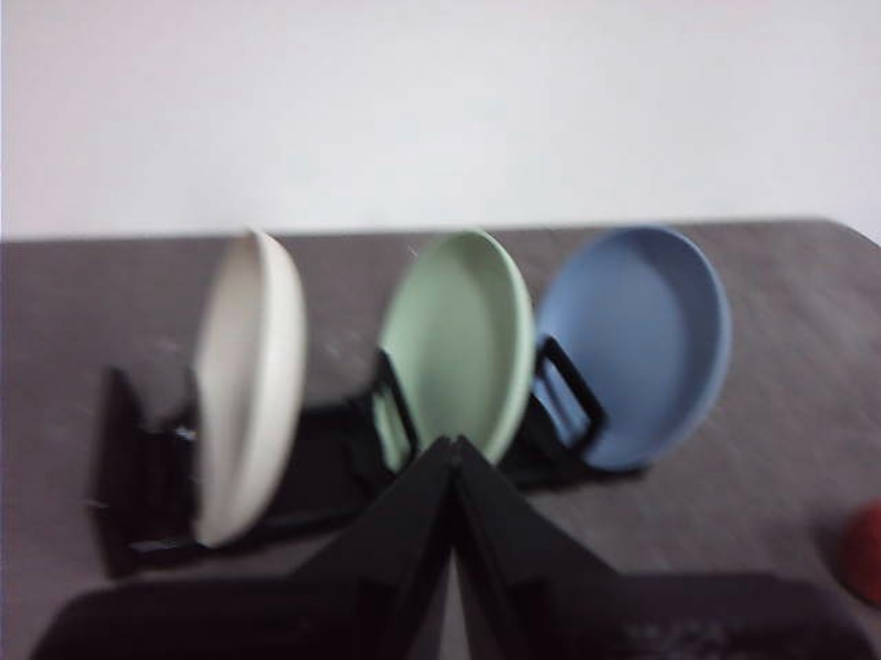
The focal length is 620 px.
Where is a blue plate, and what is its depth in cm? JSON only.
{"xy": [635, 308], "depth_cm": 51.9}
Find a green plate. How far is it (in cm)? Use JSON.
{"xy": [457, 343], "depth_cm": 47.4}
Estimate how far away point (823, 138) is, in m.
0.940
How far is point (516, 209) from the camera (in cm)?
84.1
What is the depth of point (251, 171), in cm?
68.8
